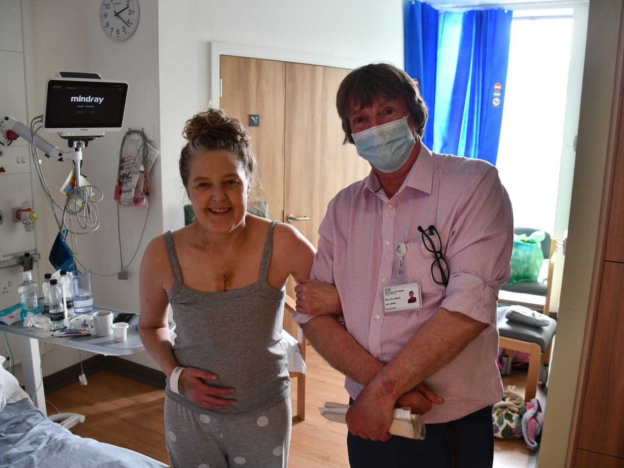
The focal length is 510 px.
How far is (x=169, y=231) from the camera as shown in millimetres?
1484

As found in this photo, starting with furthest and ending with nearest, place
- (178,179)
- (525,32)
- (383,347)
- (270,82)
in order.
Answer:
(525,32) > (270,82) > (178,179) > (383,347)

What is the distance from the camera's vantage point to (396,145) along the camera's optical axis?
1244mm

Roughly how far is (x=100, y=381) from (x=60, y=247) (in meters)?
1.25

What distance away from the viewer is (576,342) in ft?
6.02

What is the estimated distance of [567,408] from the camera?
188cm

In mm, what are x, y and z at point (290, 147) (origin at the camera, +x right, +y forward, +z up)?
(-152, 3677, 626)

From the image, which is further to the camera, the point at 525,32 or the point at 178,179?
the point at 525,32

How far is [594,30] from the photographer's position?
1705 millimetres

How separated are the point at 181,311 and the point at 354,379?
0.51 m

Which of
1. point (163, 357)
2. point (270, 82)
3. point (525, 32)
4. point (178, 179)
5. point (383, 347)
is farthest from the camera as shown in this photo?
point (525, 32)

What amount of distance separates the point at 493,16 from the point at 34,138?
12.4ft

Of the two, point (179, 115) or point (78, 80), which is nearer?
point (78, 80)

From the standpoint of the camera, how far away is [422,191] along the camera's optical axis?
1214mm

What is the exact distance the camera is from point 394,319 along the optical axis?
1.20 meters

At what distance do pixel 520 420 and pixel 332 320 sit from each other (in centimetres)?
195

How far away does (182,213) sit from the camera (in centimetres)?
319

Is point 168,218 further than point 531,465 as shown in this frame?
Yes

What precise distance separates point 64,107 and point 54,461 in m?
1.46

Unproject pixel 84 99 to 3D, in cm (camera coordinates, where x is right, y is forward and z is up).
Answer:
(-103, 231, 61)

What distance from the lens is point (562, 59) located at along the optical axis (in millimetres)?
4356

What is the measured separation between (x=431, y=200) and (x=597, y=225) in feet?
2.97

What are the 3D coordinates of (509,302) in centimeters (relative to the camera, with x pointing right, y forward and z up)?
(162, 414, -56)
